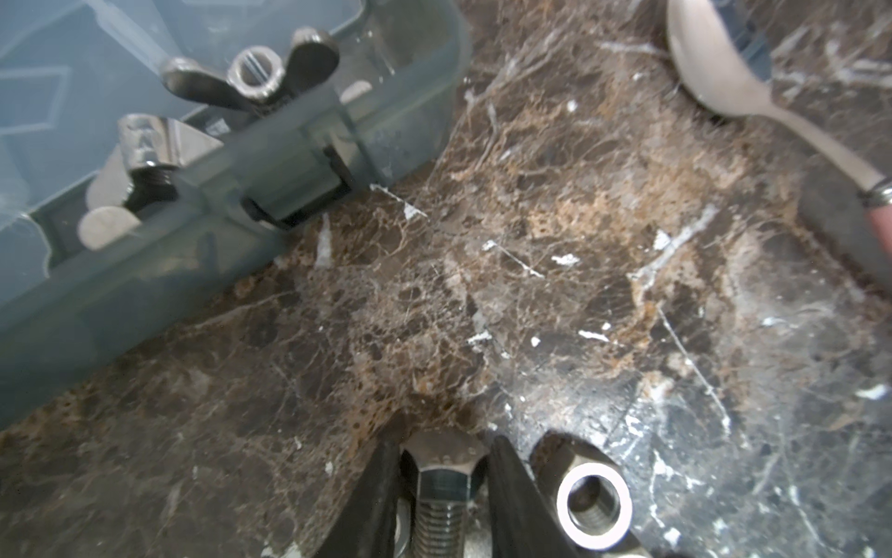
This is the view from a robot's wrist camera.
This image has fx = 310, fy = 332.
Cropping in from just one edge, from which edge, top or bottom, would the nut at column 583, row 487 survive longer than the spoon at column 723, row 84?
top
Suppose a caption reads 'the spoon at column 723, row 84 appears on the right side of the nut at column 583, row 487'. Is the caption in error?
no
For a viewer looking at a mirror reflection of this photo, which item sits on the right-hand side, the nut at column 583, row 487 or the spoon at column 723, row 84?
the nut
